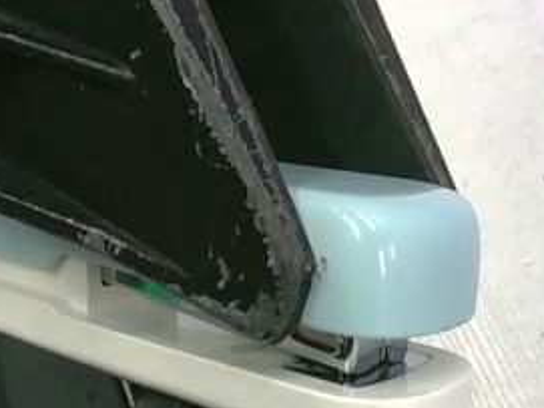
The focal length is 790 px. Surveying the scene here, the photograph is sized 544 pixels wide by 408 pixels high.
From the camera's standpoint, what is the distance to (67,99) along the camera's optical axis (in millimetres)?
107

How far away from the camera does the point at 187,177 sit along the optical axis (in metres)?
0.096

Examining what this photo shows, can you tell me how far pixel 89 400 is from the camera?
0.415 metres

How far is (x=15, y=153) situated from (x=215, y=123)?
39mm

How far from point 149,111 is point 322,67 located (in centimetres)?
3.8

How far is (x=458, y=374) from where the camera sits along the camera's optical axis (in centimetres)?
10.4

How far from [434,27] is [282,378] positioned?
1.311 ft

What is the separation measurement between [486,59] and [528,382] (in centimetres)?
18.3

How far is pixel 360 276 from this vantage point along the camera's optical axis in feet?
0.305

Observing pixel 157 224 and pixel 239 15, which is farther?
pixel 239 15

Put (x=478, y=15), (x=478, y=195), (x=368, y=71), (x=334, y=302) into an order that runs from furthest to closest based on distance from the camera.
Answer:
1. (x=478, y=15)
2. (x=478, y=195)
3. (x=368, y=71)
4. (x=334, y=302)

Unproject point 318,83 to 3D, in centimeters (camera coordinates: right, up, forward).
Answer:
(0.7, 1.9, 12.7)

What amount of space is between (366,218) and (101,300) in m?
0.057

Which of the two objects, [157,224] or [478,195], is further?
[478,195]

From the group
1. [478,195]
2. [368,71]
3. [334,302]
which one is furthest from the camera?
[478,195]

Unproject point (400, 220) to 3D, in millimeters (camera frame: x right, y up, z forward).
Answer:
(15, -2, 94)

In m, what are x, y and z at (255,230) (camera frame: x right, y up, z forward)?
(-0.002, -0.003, 0.092)

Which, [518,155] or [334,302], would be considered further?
[518,155]

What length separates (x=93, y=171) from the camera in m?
0.106

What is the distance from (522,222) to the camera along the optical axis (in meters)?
0.414

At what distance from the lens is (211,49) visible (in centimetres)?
9.7

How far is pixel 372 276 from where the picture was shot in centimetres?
9.3
